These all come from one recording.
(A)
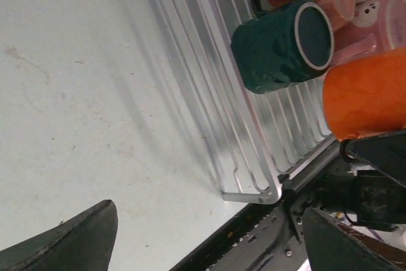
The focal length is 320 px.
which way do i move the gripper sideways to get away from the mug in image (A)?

left

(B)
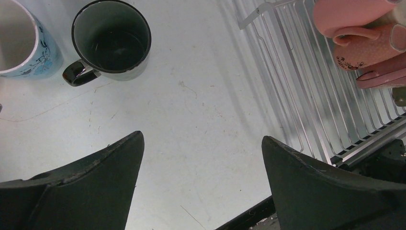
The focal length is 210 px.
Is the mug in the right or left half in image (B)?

left

